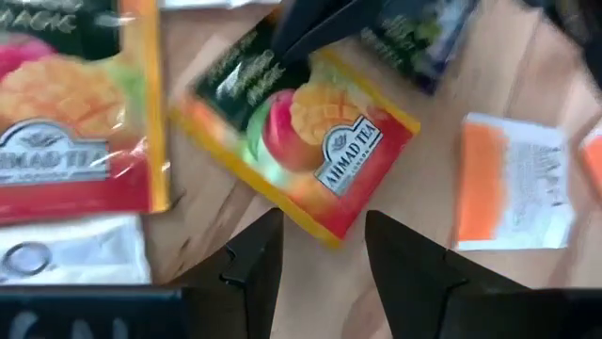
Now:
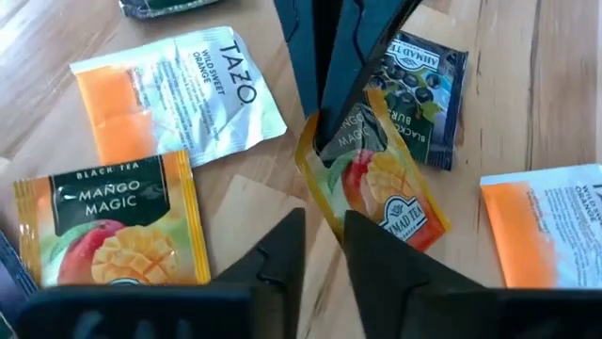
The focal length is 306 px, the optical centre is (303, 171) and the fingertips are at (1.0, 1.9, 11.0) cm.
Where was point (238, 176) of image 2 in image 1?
[216, 38]
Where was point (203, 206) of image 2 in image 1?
[168, 60]
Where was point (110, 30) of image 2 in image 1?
out of view
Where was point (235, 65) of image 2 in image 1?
out of view
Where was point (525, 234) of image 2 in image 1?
[490, 176]
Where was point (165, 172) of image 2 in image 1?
[121, 1]
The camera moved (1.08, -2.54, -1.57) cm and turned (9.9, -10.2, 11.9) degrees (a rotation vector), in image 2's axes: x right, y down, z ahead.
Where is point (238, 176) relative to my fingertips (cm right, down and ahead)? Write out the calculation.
In image 1: (216, 38)
Lens distortion: small
Without the rotation = (216, 38) rotated by (-9.9, 10.2, -11.9) degrees = (257, 114)
Disparity in y = 114 - 176 = -62 px
Pixels from centre = 114 - 171 = -57 px
Depth = (focal length × move down - pixels from centre × move ahead) / disparity = (306 × (-2.54) - (-57) × (-1.57)) / (-62) = (-777.24 - 89.49) / (-62) = -866.73 / (-62) = 14.0 cm
Right of the camera = (x - centre x) × depth / focal length = (238 - 303) × 14.0 / 306 = -3.0 cm
Down from the camera = (y - centre y) × depth / focal length = (176 - 171) × 14.0 / 306 = 0.2 cm
Offset = (right, down, depth) - fingertips = (-3.0, 0.2, 14.0) - (1.0, 1.9, 11.0) = (-4.0, -1.7, 3.0) cm
If I closed now, would that point be between the fingertips? no
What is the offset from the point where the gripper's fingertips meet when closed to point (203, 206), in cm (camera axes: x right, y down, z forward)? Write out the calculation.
In image 1: (168, 60)
Lens distortion: small
Without the rotation = (168, 60) rotated by (-9.9, 10.2, -11.9) degrees = (220, 143)
Disparity in y = 143 - 206 = -63 px
Pixels from centre = 143 - 171 = -28 px
Depth = (focal length × move down - pixels from centre × move ahead) / disparity = (306 × (-2.54) - (-28) × (-1.57)) / (-63) = (-777.24 - 43.96) / (-63) = -821.2 / (-63) = 13.0 cm
Right of the camera = (x - centre x) × depth / focal length = (203 - 303) × 13.0 / 306 = -4.2 cm
Down from the camera = (y - centre y) × depth / focal length = (206 - 171) × 13.0 / 306 = 1.5 cm
Offset = (right, down, depth) - fingertips = (-4.2, 1.5, 13.0) - (1.0, 1.9, 11.0) = (-5.2, -0.4, 2.0) cm
If I closed now, would that point be between the fingertips? no
